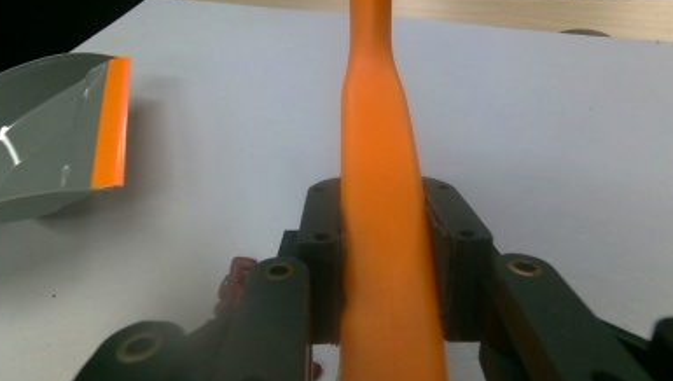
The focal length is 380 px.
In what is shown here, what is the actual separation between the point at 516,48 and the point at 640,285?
0.640 feet

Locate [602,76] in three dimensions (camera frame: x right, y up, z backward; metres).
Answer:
(0.177, 0.076, -0.247)

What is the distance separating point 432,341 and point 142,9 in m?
0.595

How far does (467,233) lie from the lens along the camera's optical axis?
7.7 centimetres

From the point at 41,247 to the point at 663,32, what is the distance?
486mm

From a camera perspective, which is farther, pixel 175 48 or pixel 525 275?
pixel 175 48

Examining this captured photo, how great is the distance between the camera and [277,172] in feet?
0.845

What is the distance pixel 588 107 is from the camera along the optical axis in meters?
0.233

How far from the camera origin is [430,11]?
1.258 ft

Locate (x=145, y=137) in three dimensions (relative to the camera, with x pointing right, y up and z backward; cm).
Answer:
(-16.0, 4.5, -32.0)

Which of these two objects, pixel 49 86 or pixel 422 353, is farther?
pixel 49 86

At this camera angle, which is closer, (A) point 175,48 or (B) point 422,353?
(B) point 422,353

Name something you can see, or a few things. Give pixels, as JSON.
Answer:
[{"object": "brush handle", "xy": [385, 231]}]

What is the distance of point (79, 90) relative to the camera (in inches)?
14.00

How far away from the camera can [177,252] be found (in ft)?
0.765

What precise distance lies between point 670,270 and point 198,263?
0.237 m

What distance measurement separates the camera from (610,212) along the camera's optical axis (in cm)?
18.7

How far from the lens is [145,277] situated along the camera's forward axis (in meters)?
0.226
